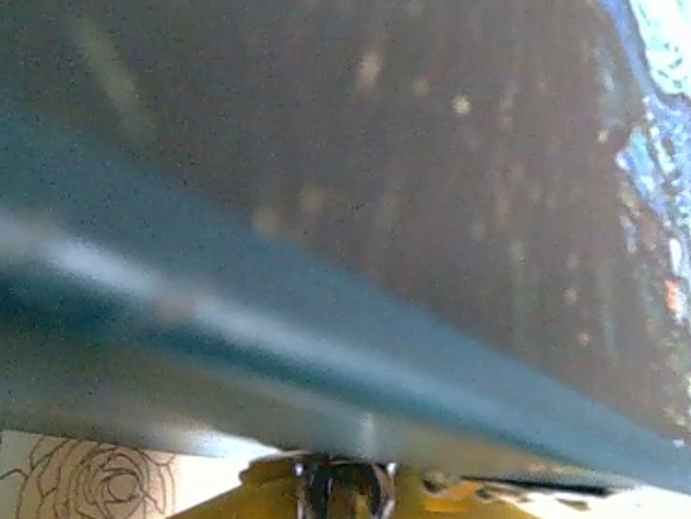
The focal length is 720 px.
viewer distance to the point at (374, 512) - 7.1 centimeters
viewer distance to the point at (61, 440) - 9.5 centimeters
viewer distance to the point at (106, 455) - 10.1 centimeters
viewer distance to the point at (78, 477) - 9.7 centimeters
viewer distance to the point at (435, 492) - 8.4 centimeters
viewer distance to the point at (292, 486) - 8.7 centimeters
